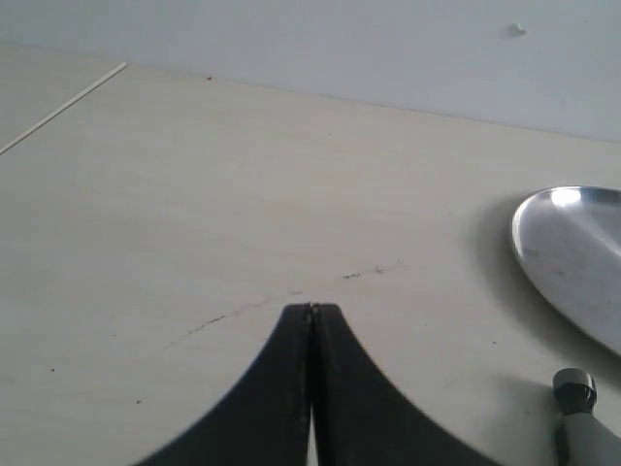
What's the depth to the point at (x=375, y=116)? 64.3cm
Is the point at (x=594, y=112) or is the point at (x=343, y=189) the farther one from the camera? the point at (x=594, y=112)
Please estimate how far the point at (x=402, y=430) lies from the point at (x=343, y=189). 42.5cm
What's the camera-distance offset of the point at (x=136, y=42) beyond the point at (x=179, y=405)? 39.8cm
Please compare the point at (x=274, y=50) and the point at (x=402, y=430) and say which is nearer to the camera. the point at (x=402, y=430)
